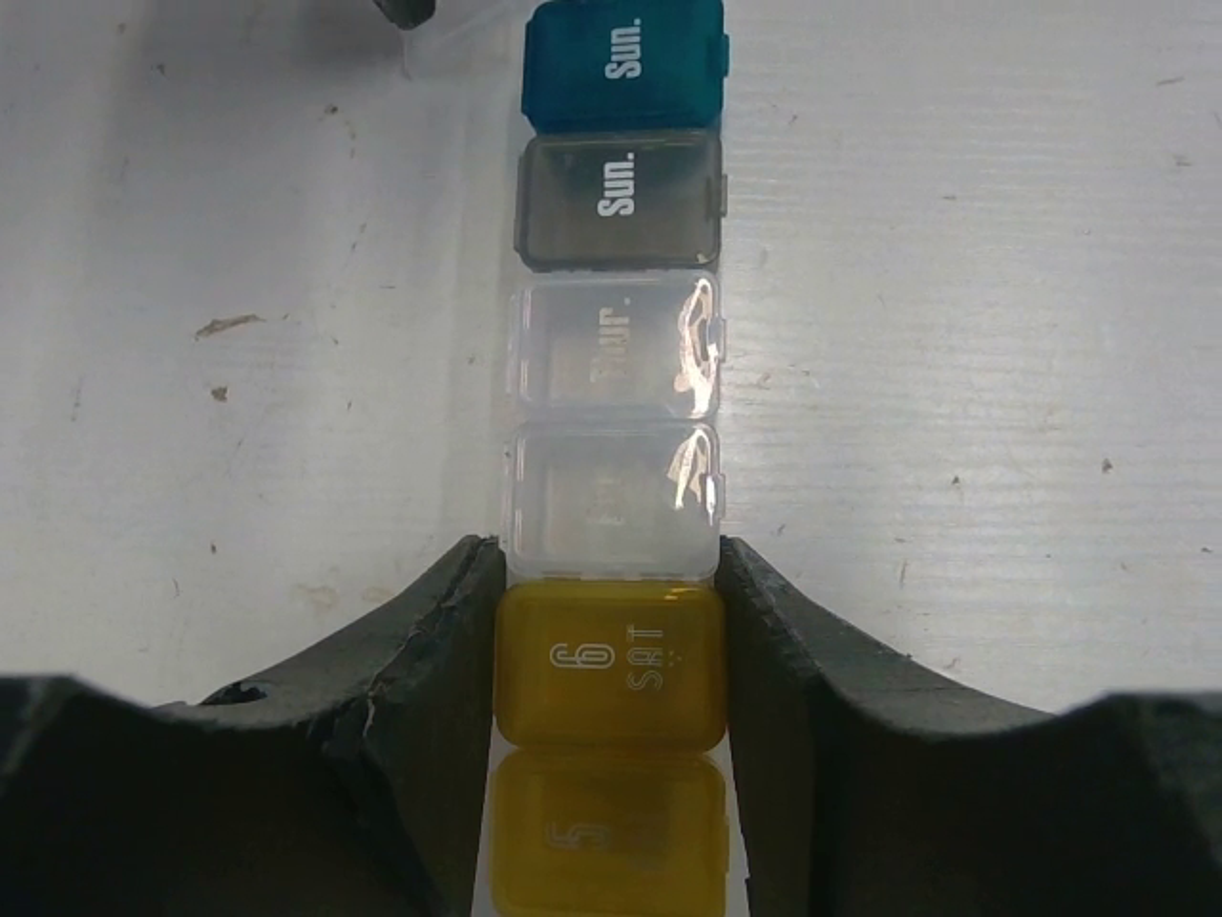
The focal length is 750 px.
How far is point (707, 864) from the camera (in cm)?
12.4
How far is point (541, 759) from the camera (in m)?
0.129
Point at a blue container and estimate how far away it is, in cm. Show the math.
Location: (613, 65)
Endpoints: (526, 66), (728, 66)
Apparent span = 728 - 526 = 202 px
Real span ≈ 4.0 cm
Depth = focal length * real span / apparent span = 750 * 4.0 / 202 = 14.9 cm
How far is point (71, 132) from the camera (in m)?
0.184
